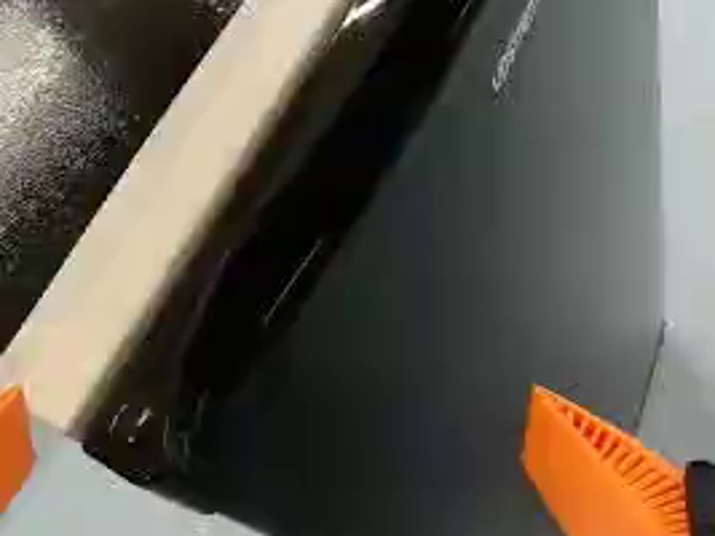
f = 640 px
The spot at (x=22, y=113) sits 11 inches from the camera.
Relative to the camera, the spot at (x=344, y=325) sits at a depth of 8 inches.
Between the spot at (x=478, y=363) and the spot at (x=405, y=344), the lens is nearest to the spot at (x=405, y=344).
The real-world distance between the spot at (x=22, y=113) and the spot at (x=346, y=239) is approximately 7 inches.
